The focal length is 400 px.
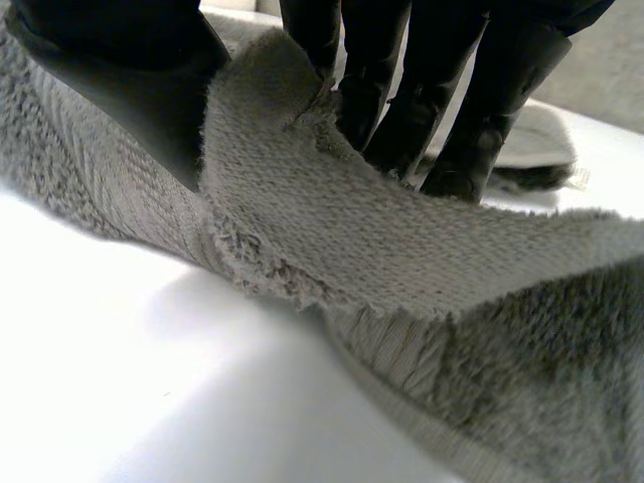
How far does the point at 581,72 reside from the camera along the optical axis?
1.672ft

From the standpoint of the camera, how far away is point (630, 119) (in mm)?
491

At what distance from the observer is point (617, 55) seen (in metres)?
0.481

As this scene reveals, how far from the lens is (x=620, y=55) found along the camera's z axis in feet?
1.573

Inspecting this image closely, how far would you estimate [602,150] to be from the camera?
1.337 ft

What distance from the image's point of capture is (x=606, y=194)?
33.2 centimetres

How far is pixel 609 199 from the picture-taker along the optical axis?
0.327m
